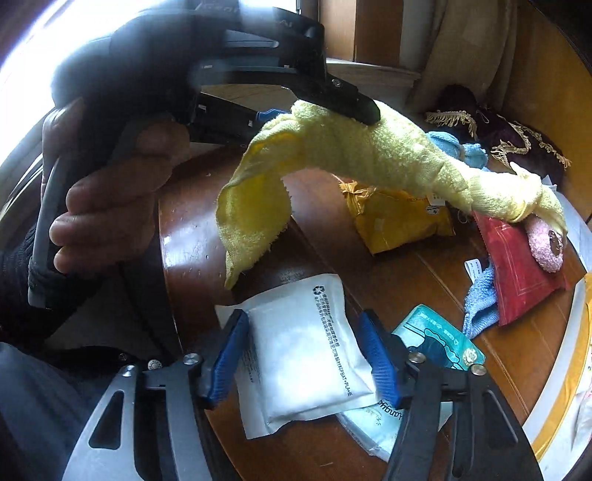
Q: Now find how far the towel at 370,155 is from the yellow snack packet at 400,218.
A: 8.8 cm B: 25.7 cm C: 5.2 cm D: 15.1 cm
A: C: 5.2 cm
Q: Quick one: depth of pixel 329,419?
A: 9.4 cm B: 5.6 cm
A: A: 9.4 cm
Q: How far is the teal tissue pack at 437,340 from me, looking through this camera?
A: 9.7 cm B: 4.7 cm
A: A: 9.7 cm
